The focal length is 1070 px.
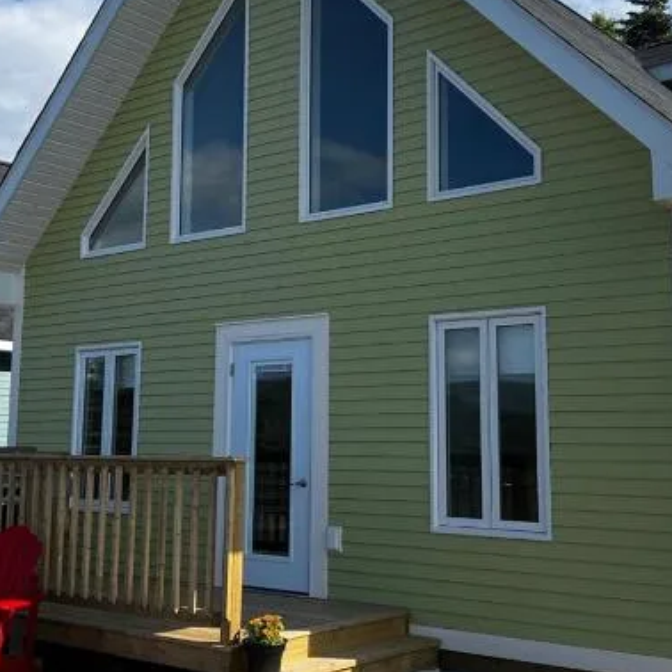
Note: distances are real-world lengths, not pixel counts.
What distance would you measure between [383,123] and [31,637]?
4630mm

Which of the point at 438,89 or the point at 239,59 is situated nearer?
the point at 438,89

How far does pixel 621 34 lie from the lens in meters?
41.3

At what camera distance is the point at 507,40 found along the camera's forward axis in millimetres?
7729

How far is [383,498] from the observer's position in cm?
814

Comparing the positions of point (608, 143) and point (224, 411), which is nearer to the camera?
point (608, 143)

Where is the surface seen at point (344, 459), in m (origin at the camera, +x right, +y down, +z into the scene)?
(0.06, 0.95, 8.41)

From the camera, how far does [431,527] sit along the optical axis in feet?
25.7

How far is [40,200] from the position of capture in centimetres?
1082

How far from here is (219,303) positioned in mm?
9467

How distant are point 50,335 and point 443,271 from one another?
15.7ft

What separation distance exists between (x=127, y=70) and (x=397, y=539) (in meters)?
5.27

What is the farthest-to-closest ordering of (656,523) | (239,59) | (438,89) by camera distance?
(239,59)
(438,89)
(656,523)

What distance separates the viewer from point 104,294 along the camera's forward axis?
10.5 m

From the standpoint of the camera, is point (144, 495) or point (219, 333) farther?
point (219, 333)

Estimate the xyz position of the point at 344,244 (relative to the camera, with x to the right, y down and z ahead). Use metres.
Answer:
(0.06, -0.74, 8.61)

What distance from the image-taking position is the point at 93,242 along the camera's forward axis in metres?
10.8

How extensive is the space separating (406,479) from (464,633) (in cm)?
116

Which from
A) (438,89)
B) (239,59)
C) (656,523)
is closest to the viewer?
(656,523)

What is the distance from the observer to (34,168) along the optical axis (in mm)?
10487

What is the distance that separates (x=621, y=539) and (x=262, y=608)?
266cm

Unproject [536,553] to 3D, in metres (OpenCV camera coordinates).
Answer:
(1.34, 1.46, 7.29)

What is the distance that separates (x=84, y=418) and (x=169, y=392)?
1292mm
